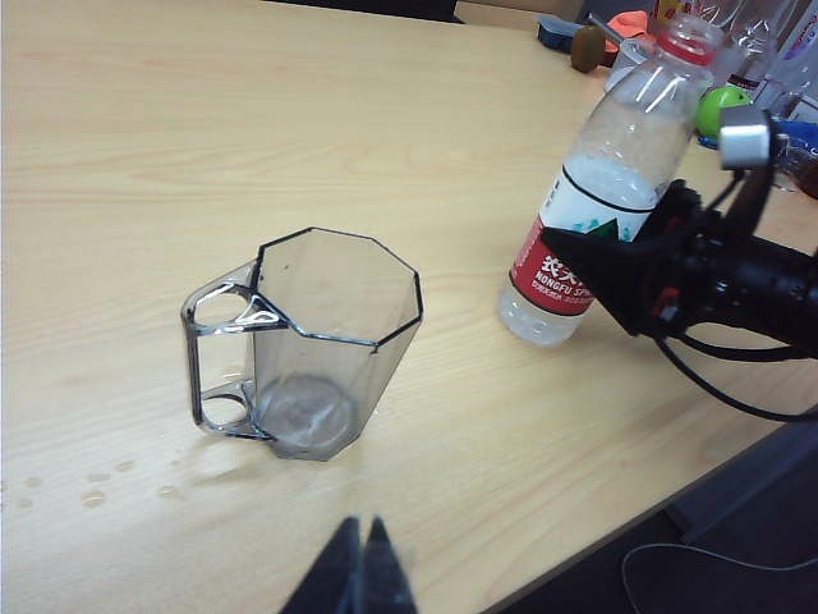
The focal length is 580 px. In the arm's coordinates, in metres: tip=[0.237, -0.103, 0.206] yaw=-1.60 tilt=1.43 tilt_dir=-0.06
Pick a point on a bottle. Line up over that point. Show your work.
Bottle: pixel (614, 141)
Going straight down, the gripper lands: below the picture
Offset right in the picture ≈ 0.128 m
Offset up in the picture ≈ 0.286 m
Picture right, in the arm's axes = (cos(yaw), sin(yaw)) = (cos(-1.60), sin(-1.60)) = (-0.029, -1.000)
Picture up, in the arm's axes = (-sin(yaw), cos(yaw)) = (1.000, -0.029)
Move = offset right * picture right + offset up * picture up = 0.128 * (-0.029, -1.000) + 0.286 * (1.000, -0.029) = (0.282, -0.136) m
Goal = tip + move = (0.237, -0.103) + (0.282, -0.136) = (0.519, -0.239) m
Distance to move = sqrt(0.282^2 + (-0.136)^2) = 0.313 m
Already lined up (within 0.02 m)? 0.313 >= 0.02, so no
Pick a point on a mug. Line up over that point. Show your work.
Mug: pixel (326, 346)
Going straight down, the gripper lands: below the picture
Offset right in the picture ≈ -0.015 m
Offset up in the picture ≈ 0.135 m
Picture right, in the arm's axes = (cos(yaw), sin(yaw)) = (cos(-1.60), sin(-1.60)) = (-0.029, -1.000)
Picture up, in the arm's axes = (-sin(yaw), cos(yaw)) = (1.000, -0.029)
Move = offset right * picture right + offset up * picture up = -0.015 * (-0.029, -1.000) + 0.135 * (1.000, -0.029) = (0.135, 0.011) m
Goal = tip + move = (0.237, -0.103) + (0.135, 0.011) = (0.372, -0.092) m
Distance to move = sqrt(0.135^2 + 0.011^2) = 0.135 m
Already lined up (within 0.02 m)? 0.135 >= 0.02, so no
